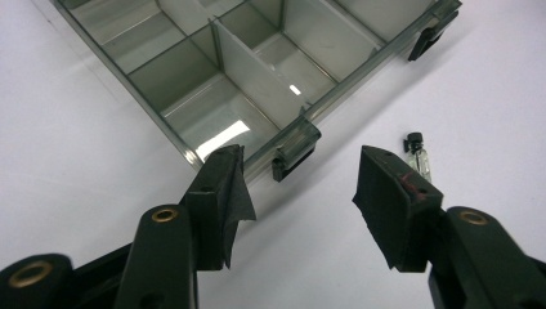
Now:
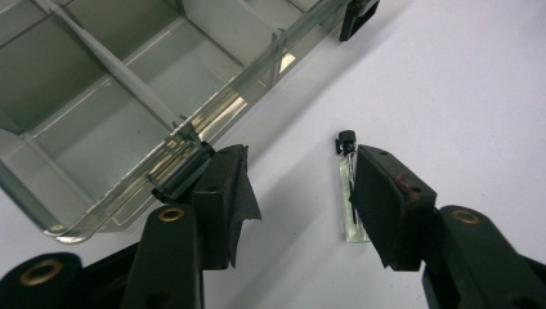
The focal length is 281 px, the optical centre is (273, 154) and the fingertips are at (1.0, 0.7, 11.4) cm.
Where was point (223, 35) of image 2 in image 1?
[315, 48]
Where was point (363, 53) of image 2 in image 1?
[427, 71]
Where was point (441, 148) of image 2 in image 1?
[494, 156]
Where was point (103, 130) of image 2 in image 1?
[216, 116]
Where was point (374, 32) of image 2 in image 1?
[436, 55]
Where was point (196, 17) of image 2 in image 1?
[292, 33]
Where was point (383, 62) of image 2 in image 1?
[444, 80]
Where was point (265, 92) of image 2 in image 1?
[347, 97]
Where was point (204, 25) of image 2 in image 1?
[298, 39]
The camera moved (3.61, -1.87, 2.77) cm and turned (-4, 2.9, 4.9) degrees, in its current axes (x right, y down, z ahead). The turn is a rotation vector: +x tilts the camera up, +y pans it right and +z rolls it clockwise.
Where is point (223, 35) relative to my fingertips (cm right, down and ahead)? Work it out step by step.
Same point in image 1: (315, 48)
Lens distortion: small
Without the rotation = (315, 48) rotated by (4, -2.9, -4.9) degrees = (291, 23)
Parallax in x = 291 - 223 = 68 px
Pixels from centre = 291 - 273 = 18 px
Depth = (focal length * move right - pixels from centre * move ahead) / parallax = (281 * 3.61 - 18 * 2.77) / 68 = (1014.41 - 49.86) / 68 = 964.55 / 68 = 14.2 cm
Right of the camera = (x - centre x) * depth / focal length = (223 - 273) * 14.2 / 281 = -2.5 cm
Down from the camera = (y - centre y) * depth / focal length = (35 - 154) * 14.2 / 281 = -6.0 cm
Offset = (right, down, depth) - fingertips = (-2.5, -6.0, 14.2) - (1.0, 0.7, 11.4) = (-3.5, -6.7, 2.8) cm
If I closed now, would that point be between the fingertips? no
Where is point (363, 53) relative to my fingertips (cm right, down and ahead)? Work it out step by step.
Same point in image 1: (427, 71)
Lens distortion: small
Without the rotation = (427, 71) rotated by (4, -2.9, -4.9) degrees = (404, 39)
Parallax in x = 404 - 363 = 41 px
Pixels from centre = 404 - 273 = 131 px
Depth = (focal length * move right - pixels from centre * move ahead) / parallax = (281 * 3.61 - 131 * 2.77) / 41 = (1014.41 - 362.87) / 41 = 651.54 / 41 = 15.9 cm
Right of the camera = (x - centre x) * depth / focal length = (363 - 273) * 15.9 / 281 = 5.1 cm
Down from the camera = (y - centre y) * depth / focal length = (53 - 154) * 15.9 / 281 = -5.7 cm
Offset = (right, down, depth) - fingertips = (5.1, -5.7, 15.9) - (1.0, 0.7, 11.4) = (4.1, -6.4, 4.5) cm
If I closed now, would that point be between the fingertips? no
